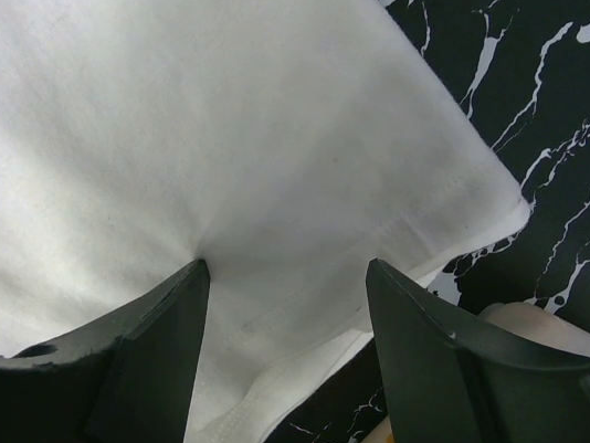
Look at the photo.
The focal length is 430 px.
1. Q: distance between pixel (554, 219) and pixel (98, 183)?
1) 4.8 in
2) 9.8 in
3) 6.8 in
3
2. Depth to pixel (98, 183), please.
1) 10.1 in
2) 5.0 in
2
3. Are the camera and pixel (526, 34) separated by more than 4 in?
1) No
2) Yes
2
4. I want to know how far pixel (9, 212) is from pixel (526, 229).
1) 7.3 in
2) 4.2 in
1
